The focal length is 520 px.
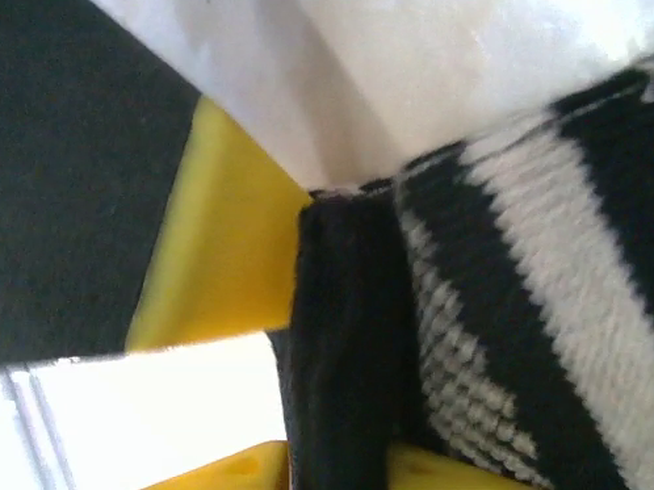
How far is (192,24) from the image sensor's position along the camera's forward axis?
5.31 inches

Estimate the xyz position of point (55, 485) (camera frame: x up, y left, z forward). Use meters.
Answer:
(-0.115, 0.130, 0.240)

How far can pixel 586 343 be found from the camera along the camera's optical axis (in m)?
0.071

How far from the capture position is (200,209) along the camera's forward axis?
0.068 m

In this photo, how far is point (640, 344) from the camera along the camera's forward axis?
6.7 centimetres

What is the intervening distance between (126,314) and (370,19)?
0.223 ft

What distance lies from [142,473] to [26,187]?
146 mm

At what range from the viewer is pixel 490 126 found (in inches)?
3.23

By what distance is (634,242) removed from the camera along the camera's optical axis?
0.220ft

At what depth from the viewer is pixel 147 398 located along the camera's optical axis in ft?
0.552

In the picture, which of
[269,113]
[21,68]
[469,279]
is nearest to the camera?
[21,68]

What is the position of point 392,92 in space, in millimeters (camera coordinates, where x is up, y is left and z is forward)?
(27, -12, 95)

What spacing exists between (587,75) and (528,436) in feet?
0.174

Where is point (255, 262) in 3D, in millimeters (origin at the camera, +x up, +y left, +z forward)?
(-3, 11, 76)

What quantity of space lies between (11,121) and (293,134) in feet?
0.197

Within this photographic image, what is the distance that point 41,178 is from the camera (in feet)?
0.205

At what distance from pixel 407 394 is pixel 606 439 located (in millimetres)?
32

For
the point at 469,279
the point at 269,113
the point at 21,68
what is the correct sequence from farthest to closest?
the point at 269,113
the point at 469,279
the point at 21,68

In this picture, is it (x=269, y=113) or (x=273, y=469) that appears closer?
(x=273, y=469)

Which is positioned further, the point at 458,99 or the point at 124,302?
the point at 458,99

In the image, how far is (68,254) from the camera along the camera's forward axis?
0.064 m

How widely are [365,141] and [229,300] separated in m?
0.043

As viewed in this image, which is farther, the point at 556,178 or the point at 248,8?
the point at 248,8
